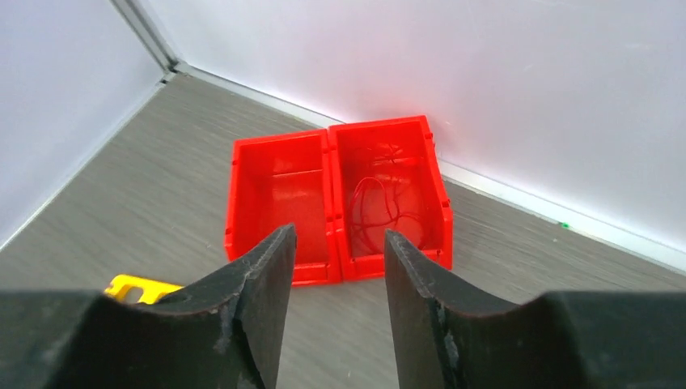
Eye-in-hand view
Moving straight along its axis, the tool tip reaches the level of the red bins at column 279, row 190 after 23.0 cm.
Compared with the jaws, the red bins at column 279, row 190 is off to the left.
